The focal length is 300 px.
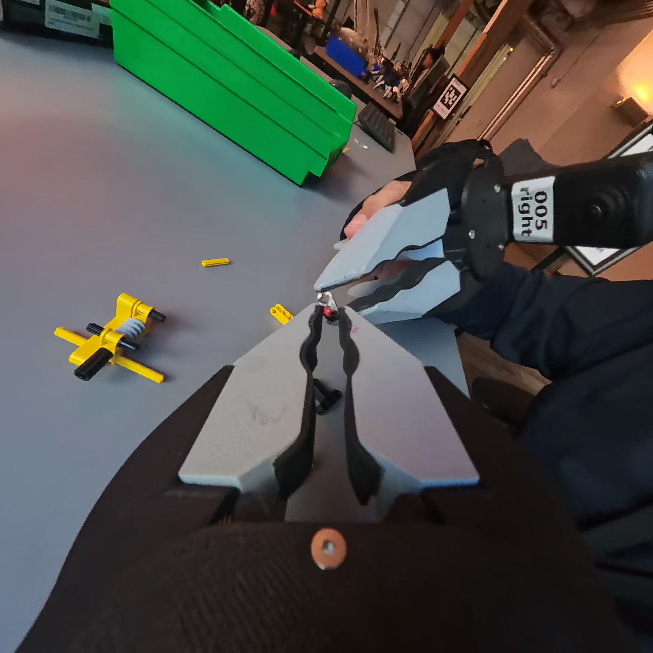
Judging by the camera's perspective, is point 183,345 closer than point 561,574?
No

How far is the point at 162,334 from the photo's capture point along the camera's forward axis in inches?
7.44

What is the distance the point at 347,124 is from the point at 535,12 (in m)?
6.67

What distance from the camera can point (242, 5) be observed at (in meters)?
3.56

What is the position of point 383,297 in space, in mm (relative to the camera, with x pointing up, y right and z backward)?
(15, 32, -169)

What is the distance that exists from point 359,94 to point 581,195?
264.9 centimetres

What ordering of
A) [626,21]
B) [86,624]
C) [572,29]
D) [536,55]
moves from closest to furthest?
1. [86,624]
2. [626,21]
3. [572,29]
4. [536,55]

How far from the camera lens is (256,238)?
306 mm

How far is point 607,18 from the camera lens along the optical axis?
387.8cm

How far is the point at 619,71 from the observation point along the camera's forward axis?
361.2cm

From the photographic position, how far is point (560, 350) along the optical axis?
1.187ft

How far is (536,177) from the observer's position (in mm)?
193

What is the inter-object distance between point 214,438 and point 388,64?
3.44 meters

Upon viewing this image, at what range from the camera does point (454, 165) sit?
0.600 feet

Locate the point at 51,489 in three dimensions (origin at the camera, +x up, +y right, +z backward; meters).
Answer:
(-0.065, -0.110, -0.121)

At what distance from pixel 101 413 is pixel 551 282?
0.48 meters

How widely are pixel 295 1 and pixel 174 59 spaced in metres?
5.36

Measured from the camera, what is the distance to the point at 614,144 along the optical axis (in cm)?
391.3

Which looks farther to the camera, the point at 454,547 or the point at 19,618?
the point at 19,618

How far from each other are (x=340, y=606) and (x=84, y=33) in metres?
0.58

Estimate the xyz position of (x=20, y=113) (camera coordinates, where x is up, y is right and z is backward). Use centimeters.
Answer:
(16.7, -24.1, -25.1)

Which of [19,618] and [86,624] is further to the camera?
[19,618]

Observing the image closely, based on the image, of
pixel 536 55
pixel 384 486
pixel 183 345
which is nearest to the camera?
pixel 384 486
